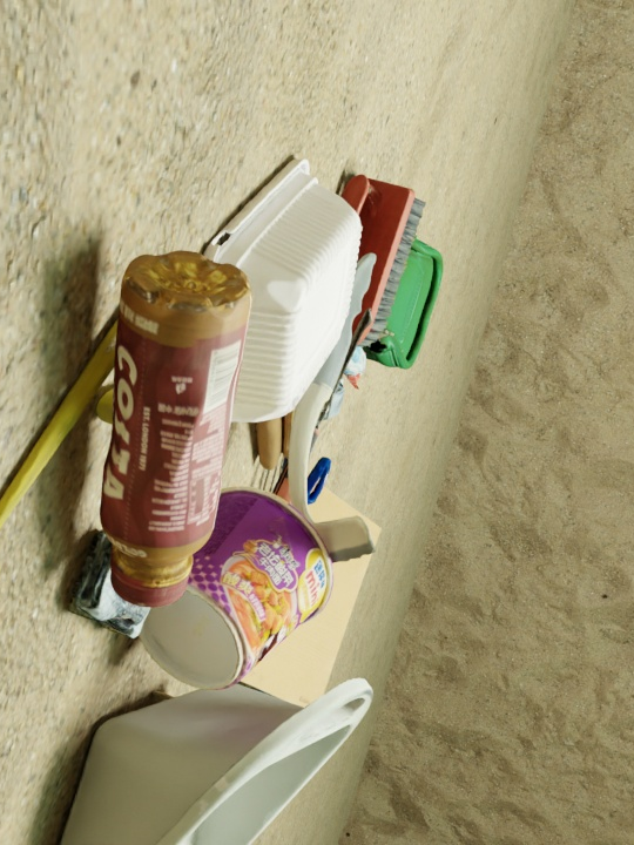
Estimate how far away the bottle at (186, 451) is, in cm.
50.9
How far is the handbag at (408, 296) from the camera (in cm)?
106.8
